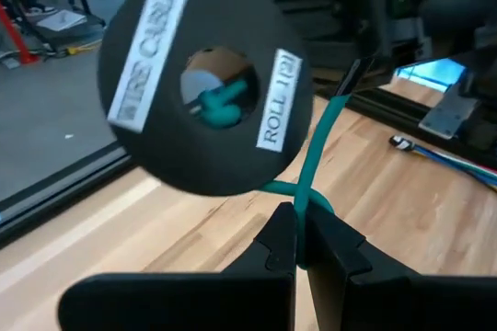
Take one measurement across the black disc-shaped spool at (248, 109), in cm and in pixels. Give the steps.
True size ≈ 5.0 cm
Endpoints: (165, 59), (302, 142)
Size in pixels = √((302 − 165)² + (142 − 59)²) = 160 px
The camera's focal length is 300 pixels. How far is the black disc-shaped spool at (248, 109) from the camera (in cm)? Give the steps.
Distance from the camera = focal length × true size ÷ size in pixels = 300 × 5.0 ÷ 160 = 9.4 cm
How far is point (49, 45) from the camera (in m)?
2.572
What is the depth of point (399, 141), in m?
0.457
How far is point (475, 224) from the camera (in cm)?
36.9
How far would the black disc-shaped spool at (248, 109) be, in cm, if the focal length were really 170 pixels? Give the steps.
Distance from the camera = focal length × true size ÷ size in pixels = 170 × 5.0 ÷ 160 = 5.3 cm
